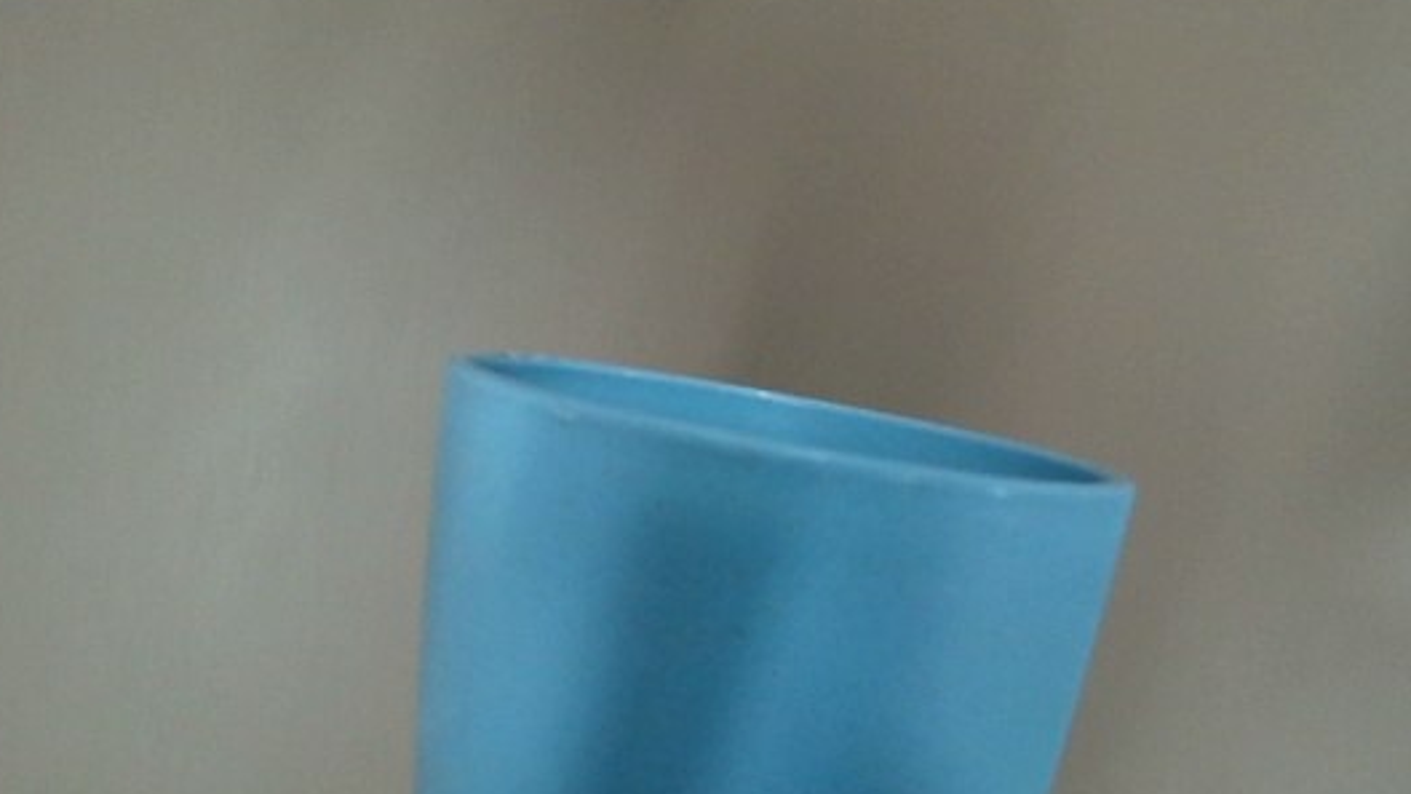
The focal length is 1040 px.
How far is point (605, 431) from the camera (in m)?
0.085
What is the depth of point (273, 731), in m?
0.377
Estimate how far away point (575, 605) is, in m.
0.089
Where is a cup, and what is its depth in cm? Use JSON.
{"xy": [757, 640], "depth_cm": 8.8}
